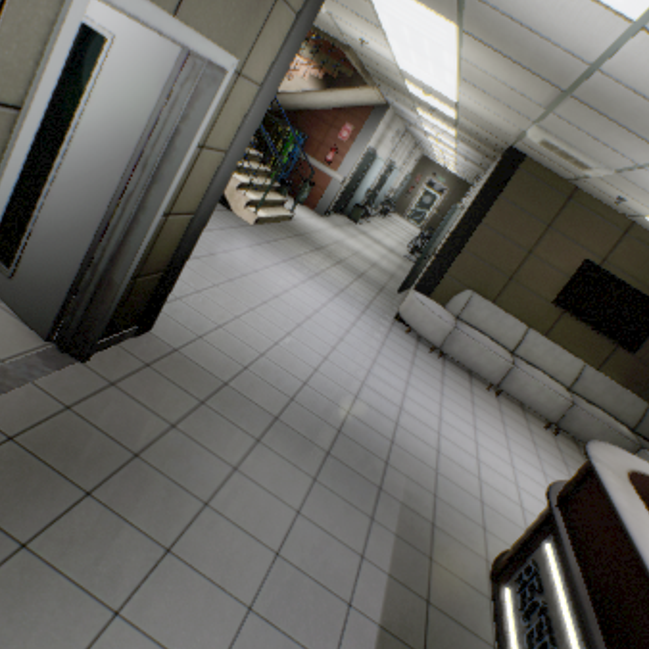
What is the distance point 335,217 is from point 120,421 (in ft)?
48.6

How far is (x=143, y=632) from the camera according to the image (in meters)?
2.55

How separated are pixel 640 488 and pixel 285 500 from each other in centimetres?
313

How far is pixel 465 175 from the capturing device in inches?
1076

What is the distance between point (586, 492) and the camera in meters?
4.14

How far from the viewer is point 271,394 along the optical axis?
5.29m

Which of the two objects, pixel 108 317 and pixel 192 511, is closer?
pixel 192 511

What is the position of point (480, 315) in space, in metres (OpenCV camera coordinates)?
(2.54, -0.12, 10.16)

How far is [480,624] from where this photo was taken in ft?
13.2

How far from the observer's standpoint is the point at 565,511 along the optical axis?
4239 millimetres

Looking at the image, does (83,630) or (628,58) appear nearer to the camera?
(83,630)

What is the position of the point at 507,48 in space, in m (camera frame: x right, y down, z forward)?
(1.39, -2.09, 4.81)

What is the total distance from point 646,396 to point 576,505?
22.8 feet

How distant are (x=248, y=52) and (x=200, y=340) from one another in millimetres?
2547

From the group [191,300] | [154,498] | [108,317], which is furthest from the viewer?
[191,300]

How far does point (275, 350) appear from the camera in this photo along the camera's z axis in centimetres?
625

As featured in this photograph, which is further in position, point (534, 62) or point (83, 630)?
point (534, 62)

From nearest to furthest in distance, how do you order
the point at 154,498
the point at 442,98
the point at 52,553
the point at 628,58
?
1. the point at 52,553
2. the point at 154,498
3. the point at 628,58
4. the point at 442,98

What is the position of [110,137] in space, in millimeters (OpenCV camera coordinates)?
(-1308, -1132, 3719)

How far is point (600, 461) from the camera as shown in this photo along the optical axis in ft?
14.1

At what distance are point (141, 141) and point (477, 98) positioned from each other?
17.1 ft

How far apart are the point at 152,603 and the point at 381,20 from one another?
19.8ft

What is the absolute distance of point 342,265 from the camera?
40.1 feet
